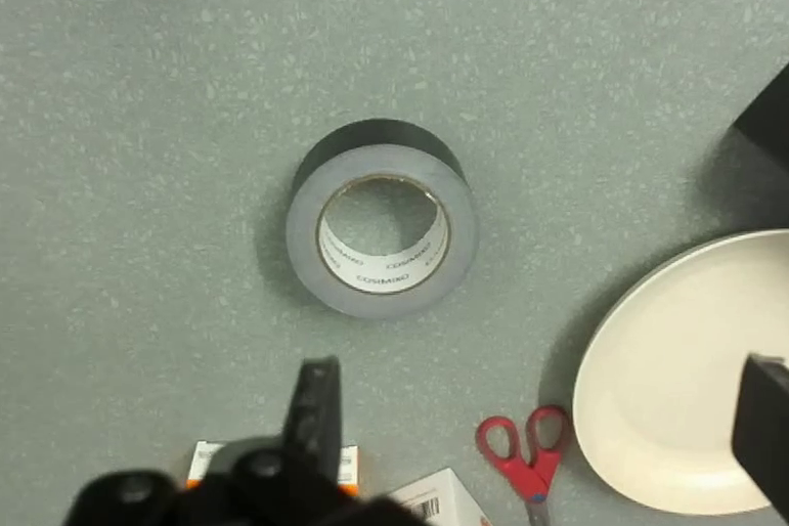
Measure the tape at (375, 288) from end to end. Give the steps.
True size: about 12.5 cm
Endpoints: (357, 122), (400, 314)
Size in the image = sqrt((400 - 357)^2 + (314 - 122)^2) = 197 px
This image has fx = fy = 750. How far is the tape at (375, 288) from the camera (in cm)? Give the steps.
Distance from the camera = focal length * true size / size in the image = 750 * 12.5 / 197 = 47.6 cm
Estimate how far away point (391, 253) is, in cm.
52.5
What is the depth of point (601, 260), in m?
0.532
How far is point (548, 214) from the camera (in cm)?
51.2
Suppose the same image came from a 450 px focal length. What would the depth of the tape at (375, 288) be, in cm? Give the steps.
Distance from the camera = focal length * true size / size in the image = 450 * 12.5 / 197 = 28.6 cm
